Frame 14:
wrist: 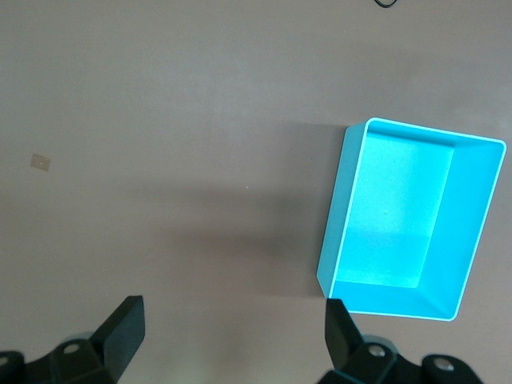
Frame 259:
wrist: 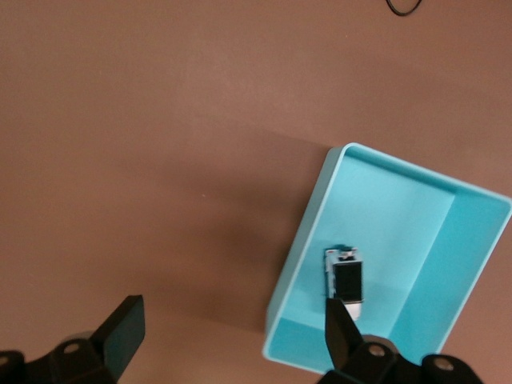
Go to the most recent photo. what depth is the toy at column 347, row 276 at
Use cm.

46.1 cm

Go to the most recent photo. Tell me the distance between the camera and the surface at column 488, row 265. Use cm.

51.4 cm

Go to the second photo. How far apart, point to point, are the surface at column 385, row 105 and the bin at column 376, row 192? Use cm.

13.4 cm

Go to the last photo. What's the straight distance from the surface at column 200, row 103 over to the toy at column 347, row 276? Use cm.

33.8 cm

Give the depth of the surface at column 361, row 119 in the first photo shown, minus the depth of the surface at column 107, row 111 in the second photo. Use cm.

9.9 cm

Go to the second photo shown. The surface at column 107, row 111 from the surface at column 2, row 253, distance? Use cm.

29.8 cm

